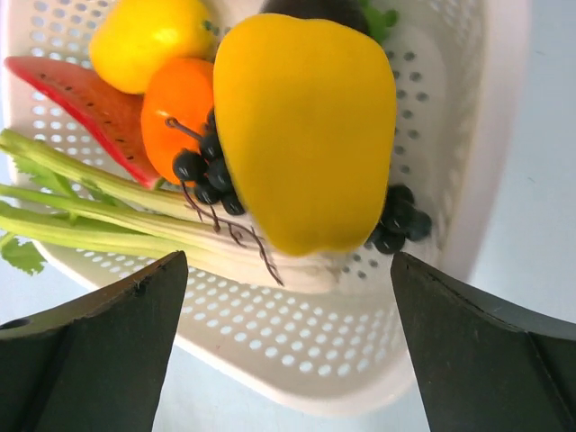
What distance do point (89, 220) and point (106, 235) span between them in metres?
0.024

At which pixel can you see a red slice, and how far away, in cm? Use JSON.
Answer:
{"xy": [72, 89], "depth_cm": 28.0}

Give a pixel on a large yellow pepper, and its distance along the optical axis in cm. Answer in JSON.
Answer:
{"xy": [306, 135], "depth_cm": 14.7}

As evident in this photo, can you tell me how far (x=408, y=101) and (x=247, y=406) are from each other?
0.299 metres

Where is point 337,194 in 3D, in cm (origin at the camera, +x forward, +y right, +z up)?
(15.4, 2.1, 1.0)

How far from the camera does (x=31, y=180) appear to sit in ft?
0.986

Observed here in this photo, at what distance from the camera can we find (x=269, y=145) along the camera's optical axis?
0.483ft

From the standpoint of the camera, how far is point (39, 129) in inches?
11.98

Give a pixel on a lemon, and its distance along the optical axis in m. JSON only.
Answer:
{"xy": [144, 40], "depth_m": 0.244}

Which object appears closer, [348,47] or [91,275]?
[348,47]

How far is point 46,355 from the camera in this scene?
0.214 ft

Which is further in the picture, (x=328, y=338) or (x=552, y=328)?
(x=328, y=338)

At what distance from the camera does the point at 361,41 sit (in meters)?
0.148

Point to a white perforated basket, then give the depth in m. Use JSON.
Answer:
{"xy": [297, 351], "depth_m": 0.206}

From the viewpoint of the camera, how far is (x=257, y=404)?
32.7 centimetres

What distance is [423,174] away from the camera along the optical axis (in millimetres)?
212

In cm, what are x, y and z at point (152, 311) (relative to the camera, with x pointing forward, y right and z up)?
(11.3, -4.4, -3.1)

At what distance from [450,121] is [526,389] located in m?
0.162

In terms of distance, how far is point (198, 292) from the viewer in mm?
254

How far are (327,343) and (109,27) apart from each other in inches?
10.38

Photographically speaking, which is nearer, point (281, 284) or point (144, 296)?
point (144, 296)
